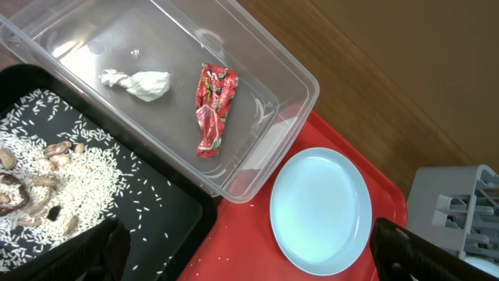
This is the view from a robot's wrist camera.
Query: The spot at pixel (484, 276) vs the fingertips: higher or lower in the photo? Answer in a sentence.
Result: The spot at pixel (484, 276) is lower in the photo.
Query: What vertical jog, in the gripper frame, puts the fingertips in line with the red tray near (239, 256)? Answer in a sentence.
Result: In the tool frame, the vertical correction needed to align with the red tray near (239, 256) is 213 mm down.
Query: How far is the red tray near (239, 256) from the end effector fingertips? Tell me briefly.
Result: Around 269 mm, I'd say.
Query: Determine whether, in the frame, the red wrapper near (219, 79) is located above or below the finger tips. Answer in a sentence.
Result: The red wrapper near (219, 79) appears above the finger tips in the frame.
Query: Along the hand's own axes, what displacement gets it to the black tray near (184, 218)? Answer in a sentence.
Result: The gripper should go 82 mm to the left, 156 mm down and 172 mm forward.
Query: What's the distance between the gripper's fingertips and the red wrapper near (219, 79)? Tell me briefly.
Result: My estimate: 298 mm.
